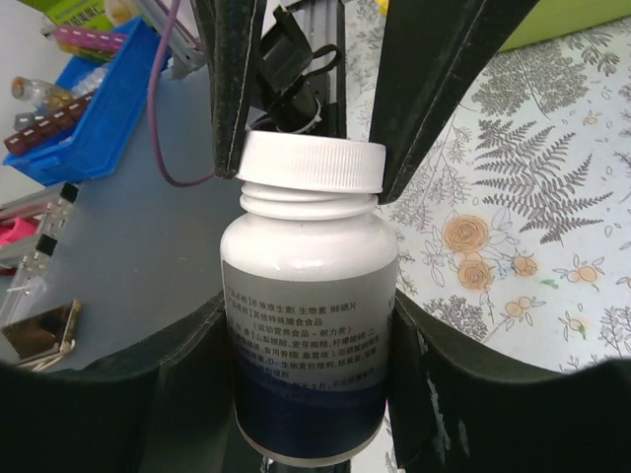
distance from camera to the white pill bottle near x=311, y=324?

Around 9.4 centimeters.

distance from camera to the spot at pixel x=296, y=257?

Around 9.2 centimeters.

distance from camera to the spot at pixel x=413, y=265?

Around 36.0 centimeters.

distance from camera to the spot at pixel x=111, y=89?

Around 68.1 centimeters.

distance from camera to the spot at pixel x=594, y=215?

Around 31.5 centimeters.

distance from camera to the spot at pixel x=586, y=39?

Around 40.1 centimeters.

